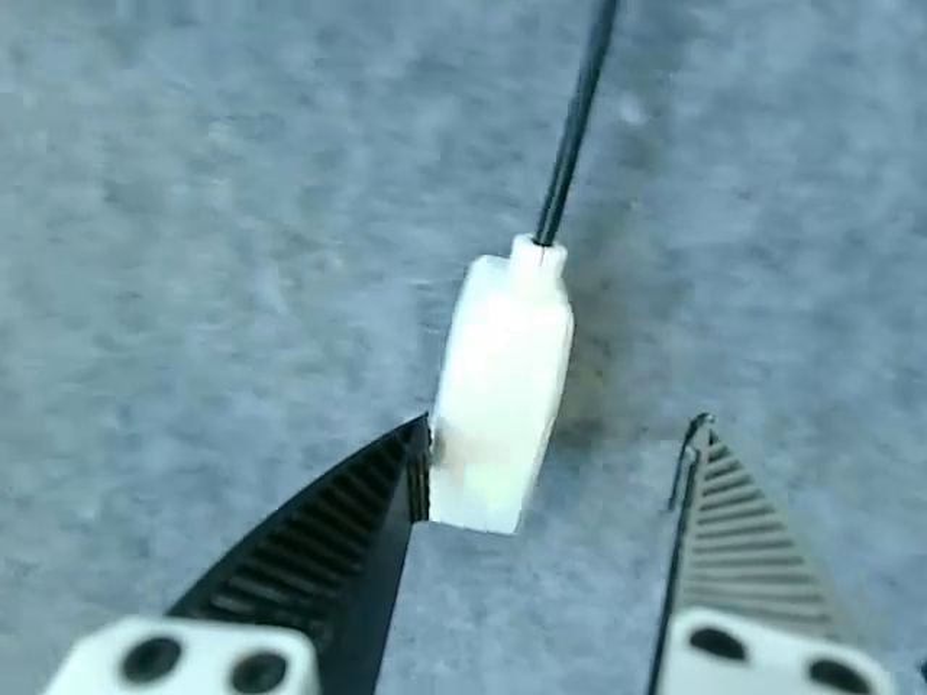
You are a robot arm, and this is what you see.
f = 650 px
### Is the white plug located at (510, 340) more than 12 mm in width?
yes

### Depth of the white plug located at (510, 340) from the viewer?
The depth is 12 cm.

